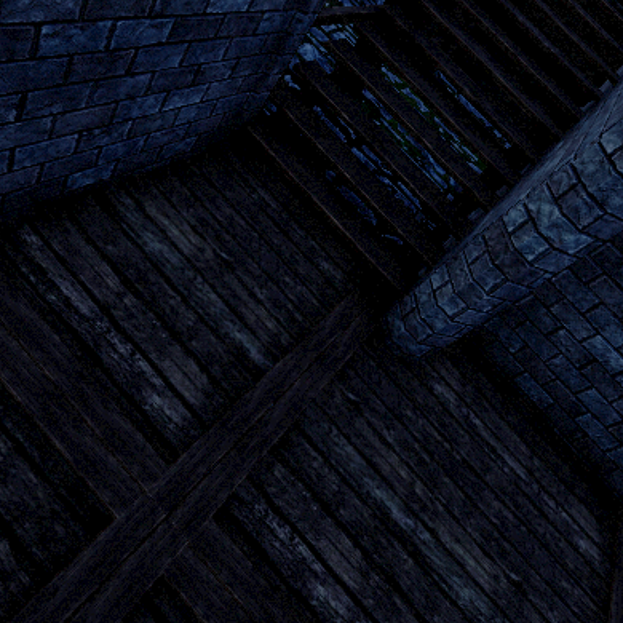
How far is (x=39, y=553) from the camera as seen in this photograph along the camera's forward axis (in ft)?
8.04

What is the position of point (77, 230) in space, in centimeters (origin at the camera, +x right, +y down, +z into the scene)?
(-146, -53, 325)

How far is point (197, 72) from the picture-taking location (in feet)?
10.2

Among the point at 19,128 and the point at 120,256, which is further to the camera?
the point at 120,256

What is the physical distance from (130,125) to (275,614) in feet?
9.23

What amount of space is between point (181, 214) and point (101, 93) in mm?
1199

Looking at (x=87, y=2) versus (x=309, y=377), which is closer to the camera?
(x=87, y=2)

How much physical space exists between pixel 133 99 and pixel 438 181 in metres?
4.14

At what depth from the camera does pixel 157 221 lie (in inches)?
142

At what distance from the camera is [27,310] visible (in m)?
2.84

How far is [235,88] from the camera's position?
3624 millimetres

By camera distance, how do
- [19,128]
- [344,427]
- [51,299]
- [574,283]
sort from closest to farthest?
[19,128] < [51,299] < [344,427] < [574,283]

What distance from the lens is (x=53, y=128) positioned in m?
2.62

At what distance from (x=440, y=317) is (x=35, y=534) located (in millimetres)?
2679

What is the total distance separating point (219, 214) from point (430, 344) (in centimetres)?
192

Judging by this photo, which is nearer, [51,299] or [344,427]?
[51,299]

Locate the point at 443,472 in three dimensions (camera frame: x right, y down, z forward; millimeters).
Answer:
(961, 1125, 3846)

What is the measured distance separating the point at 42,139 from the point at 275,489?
2.30 meters

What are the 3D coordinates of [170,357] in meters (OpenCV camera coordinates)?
(-0.84, 0.25, 3.17)

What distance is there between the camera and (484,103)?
4671mm

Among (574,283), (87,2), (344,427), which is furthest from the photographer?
(574,283)

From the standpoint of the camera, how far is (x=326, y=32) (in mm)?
6570

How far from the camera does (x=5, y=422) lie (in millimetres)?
2598
